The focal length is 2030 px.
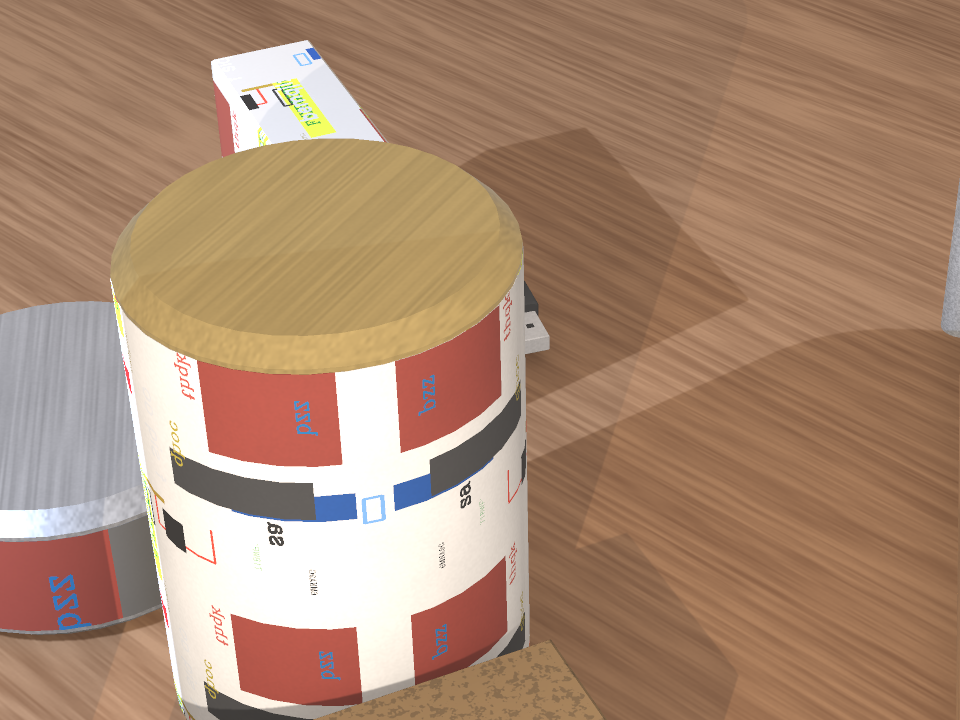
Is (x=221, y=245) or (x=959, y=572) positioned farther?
(x=959, y=572)

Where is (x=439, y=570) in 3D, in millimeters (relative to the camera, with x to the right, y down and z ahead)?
(-7, 38, 370)

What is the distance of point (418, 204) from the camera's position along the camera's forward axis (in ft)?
1.21

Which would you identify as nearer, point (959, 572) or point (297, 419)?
point (297, 419)

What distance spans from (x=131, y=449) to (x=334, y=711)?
0.279ft

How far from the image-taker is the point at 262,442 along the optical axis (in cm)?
34.6

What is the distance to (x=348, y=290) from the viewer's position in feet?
1.14

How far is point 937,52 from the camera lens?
0.65 meters

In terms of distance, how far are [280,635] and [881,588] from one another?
144 mm

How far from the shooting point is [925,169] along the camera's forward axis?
589 millimetres

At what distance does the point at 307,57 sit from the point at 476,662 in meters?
0.18

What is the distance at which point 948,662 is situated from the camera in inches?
16.76

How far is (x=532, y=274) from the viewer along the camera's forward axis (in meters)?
0.55

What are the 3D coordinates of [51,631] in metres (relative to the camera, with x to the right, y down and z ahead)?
(-0.091, 0.058, 0.434)

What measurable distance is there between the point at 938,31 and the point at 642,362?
0.686 feet

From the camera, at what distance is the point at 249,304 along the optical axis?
344 mm

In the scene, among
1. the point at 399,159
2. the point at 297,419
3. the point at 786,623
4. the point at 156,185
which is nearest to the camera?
the point at 297,419

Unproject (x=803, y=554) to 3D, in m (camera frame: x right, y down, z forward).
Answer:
(0.072, 0.043, 0.454)

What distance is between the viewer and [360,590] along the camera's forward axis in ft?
1.20

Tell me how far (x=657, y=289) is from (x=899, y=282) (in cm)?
6.4

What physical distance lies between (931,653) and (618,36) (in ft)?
0.96

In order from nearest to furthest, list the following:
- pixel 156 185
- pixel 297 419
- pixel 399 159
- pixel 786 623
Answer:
pixel 297 419, pixel 399 159, pixel 786 623, pixel 156 185

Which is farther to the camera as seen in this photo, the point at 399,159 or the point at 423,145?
the point at 423,145
